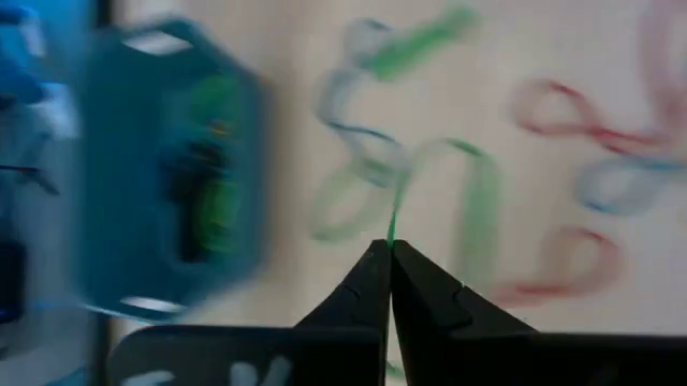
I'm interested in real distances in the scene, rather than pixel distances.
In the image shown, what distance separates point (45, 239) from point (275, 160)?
35.4 cm

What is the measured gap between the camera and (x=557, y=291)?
196 millimetres

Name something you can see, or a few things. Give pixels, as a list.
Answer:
- thin green rubber band (394, 216)

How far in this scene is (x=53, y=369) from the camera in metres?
0.409

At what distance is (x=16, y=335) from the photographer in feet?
1.466

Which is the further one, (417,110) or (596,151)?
(417,110)

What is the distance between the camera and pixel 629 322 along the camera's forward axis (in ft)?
0.595

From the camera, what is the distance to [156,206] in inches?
12.81

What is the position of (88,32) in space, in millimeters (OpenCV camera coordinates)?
(-300, -191, 399)

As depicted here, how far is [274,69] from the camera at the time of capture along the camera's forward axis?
29.0 cm

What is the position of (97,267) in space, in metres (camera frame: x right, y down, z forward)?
(-0.201, 0.057, 0.277)

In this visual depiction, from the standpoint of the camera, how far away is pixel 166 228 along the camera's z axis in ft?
1.049

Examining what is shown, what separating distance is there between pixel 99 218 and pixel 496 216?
11.93 inches

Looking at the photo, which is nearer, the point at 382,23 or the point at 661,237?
the point at 661,237

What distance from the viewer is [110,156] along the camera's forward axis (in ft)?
0.954

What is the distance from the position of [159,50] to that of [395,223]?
0.230m

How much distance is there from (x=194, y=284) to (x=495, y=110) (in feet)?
0.859
